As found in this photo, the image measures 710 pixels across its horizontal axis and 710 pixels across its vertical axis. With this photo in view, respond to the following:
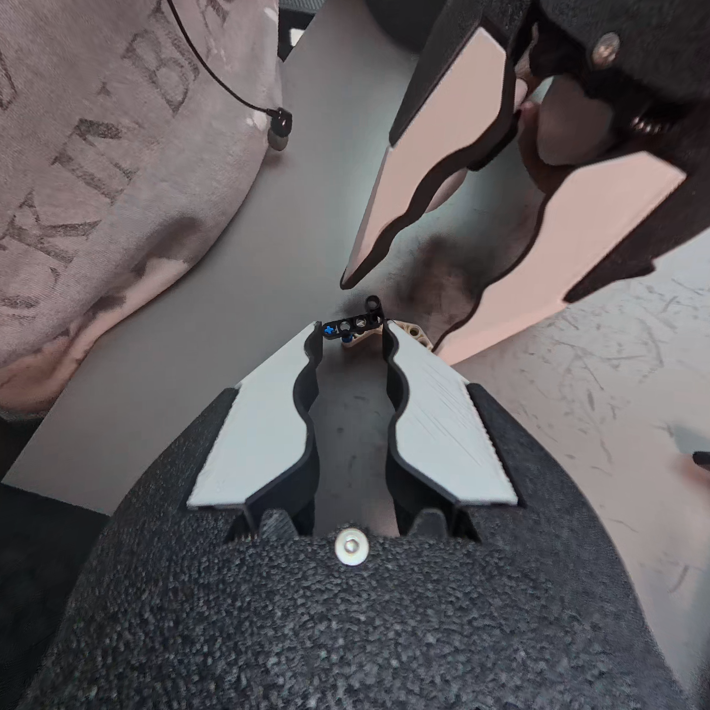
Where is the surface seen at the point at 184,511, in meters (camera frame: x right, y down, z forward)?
(-0.035, 0.032, 0.061)

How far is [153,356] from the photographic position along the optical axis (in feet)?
0.56

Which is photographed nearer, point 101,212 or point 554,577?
point 554,577

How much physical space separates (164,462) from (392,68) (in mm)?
264

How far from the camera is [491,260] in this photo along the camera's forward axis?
17.1 cm

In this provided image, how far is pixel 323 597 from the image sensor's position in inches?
1.80

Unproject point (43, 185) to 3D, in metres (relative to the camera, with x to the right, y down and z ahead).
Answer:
(-0.138, -0.075, 0.132)

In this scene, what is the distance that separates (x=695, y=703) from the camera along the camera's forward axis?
127 millimetres

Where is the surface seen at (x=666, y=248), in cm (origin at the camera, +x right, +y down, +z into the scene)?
(8.8, -3.0, 8.4)

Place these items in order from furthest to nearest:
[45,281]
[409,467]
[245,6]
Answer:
[245,6] → [45,281] → [409,467]

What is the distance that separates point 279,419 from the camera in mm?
82

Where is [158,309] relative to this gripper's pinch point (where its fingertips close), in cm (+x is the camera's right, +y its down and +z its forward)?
(-11.7, -1.3, 2.5)

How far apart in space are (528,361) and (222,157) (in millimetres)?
211

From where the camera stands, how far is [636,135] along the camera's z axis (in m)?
0.09

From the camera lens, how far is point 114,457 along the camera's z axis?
0.532 feet

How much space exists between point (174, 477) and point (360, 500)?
0.10 m

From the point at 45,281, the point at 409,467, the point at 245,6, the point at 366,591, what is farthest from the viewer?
the point at 245,6

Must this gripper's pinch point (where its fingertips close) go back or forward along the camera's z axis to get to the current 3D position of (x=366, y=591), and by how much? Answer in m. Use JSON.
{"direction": "back", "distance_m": 0.106}

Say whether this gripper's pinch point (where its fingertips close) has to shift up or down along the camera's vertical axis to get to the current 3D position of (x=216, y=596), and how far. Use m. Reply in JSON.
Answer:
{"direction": "down", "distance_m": 0.051}

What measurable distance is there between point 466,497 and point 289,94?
0.845ft

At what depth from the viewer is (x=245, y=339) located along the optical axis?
171 mm

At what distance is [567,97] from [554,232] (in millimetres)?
50

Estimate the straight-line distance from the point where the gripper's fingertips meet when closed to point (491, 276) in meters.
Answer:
0.09

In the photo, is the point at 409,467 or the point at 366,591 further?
the point at 409,467

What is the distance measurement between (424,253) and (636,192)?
0.10m

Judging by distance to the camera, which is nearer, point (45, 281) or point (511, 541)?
point (511, 541)

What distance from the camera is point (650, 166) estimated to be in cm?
8.1
